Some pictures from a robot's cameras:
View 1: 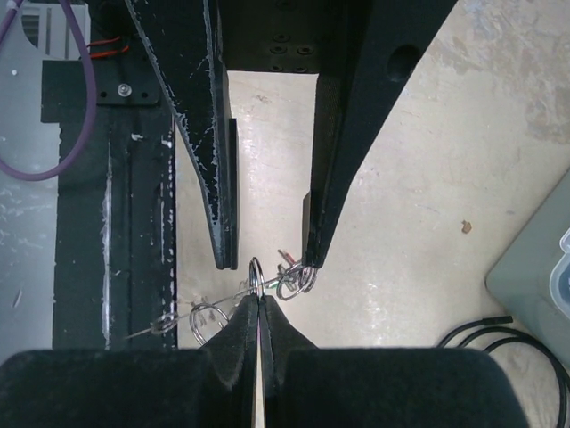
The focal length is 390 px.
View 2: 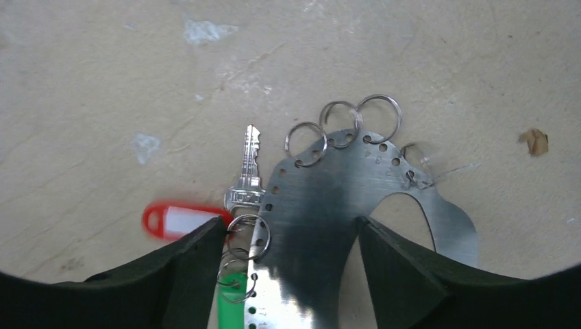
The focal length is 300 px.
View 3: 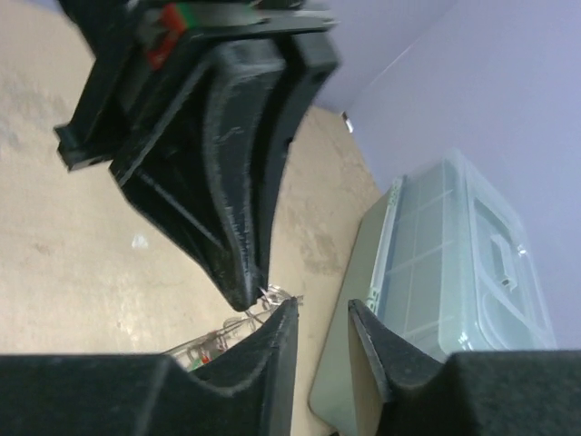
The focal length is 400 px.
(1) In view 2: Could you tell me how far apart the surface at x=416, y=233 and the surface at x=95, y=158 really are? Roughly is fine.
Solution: 183 mm
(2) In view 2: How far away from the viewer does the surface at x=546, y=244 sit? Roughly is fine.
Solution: 147 mm
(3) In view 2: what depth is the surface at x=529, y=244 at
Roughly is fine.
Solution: 148 mm
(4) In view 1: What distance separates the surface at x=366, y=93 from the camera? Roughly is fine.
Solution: 103 mm
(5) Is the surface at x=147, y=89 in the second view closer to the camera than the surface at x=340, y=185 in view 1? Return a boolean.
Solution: false
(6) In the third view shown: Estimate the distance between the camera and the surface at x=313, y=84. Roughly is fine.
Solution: 141 mm
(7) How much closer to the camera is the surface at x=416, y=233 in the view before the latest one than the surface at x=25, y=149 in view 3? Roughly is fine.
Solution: 260 mm
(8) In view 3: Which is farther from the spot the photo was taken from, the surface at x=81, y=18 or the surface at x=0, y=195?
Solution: the surface at x=0, y=195
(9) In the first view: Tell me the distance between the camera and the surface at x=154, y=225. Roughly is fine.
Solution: 378 mm
